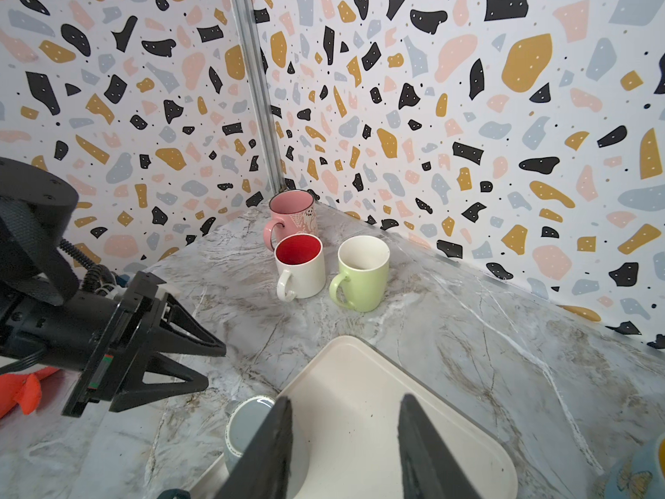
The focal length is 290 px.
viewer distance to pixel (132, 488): 0.34 m
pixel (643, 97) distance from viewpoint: 0.32 m
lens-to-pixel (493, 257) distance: 0.54 m
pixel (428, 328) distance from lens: 0.46 m
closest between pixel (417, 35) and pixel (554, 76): Pixel (554, 76)
